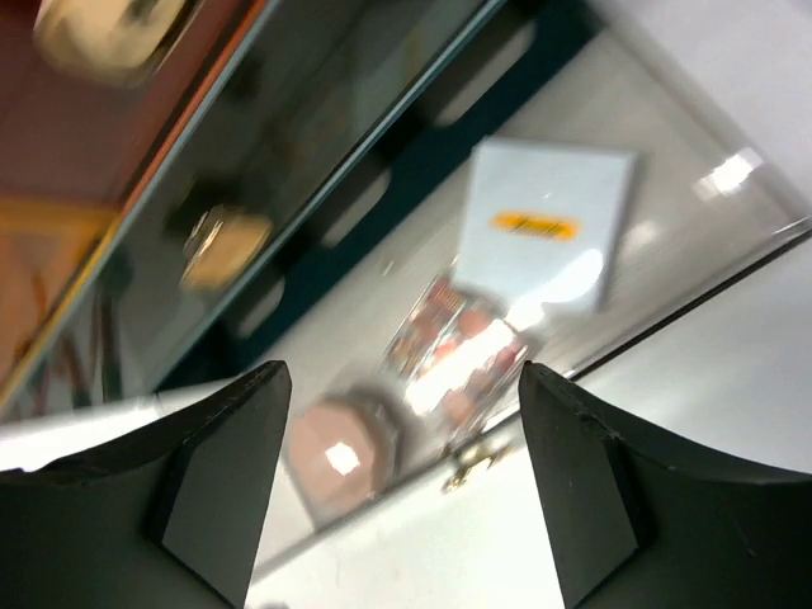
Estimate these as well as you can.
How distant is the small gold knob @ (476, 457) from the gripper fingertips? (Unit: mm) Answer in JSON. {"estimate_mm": 153}
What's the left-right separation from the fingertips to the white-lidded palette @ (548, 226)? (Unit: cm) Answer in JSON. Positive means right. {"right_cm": 7.4}
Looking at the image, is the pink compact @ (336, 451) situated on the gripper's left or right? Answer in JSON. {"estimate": "left"}
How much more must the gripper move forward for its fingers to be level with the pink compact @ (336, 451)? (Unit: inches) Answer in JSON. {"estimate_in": 1.7}
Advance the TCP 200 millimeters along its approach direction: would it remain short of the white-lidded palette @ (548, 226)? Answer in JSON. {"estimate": false}
